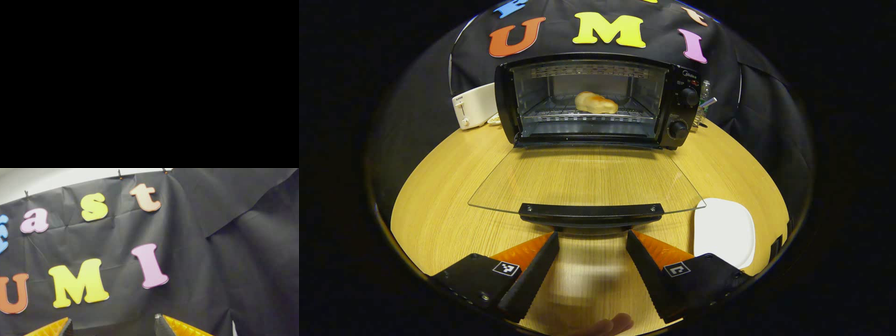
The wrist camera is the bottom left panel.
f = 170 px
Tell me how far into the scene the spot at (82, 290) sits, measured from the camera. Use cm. The camera is 96.8 centimeters from the spot at (82, 290).
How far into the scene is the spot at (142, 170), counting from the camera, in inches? I'd estimate 56.4 inches.
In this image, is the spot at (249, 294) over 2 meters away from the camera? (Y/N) N.
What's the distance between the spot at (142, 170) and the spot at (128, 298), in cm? Roughly 126.1 centimeters in a straight line.
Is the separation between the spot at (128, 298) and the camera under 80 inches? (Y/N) Y.
